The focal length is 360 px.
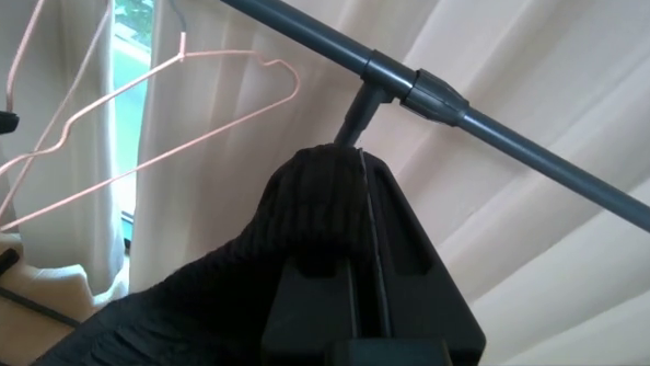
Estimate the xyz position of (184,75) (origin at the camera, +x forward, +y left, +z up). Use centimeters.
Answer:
(55.8, 22.5, 17.2)

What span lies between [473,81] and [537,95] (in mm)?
78

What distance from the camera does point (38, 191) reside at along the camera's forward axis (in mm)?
849

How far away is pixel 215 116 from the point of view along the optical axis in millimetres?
618

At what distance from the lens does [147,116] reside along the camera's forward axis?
2.133 feet

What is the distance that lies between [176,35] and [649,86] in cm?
59.9

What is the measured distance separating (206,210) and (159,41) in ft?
1.30

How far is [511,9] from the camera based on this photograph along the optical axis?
0.37 metres

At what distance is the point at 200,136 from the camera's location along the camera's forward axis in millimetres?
654

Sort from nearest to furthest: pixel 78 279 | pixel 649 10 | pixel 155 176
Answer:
pixel 649 10 → pixel 155 176 → pixel 78 279

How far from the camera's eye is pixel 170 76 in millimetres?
567

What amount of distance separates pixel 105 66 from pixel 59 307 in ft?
2.85

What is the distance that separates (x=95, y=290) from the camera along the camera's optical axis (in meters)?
1.12

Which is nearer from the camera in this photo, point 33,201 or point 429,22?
point 429,22

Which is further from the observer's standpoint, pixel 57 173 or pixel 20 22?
pixel 57 173

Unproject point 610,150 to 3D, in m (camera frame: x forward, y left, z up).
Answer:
(0.456, -0.370, 0.042)

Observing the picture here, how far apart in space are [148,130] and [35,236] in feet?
2.12

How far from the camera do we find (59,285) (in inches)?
42.42

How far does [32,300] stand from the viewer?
1.02m

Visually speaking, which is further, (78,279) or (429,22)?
(78,279)

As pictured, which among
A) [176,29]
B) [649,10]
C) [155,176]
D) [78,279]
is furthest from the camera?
[78,279]

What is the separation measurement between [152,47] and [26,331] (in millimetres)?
949

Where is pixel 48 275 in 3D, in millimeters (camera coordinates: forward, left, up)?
(1083, 862, -288)
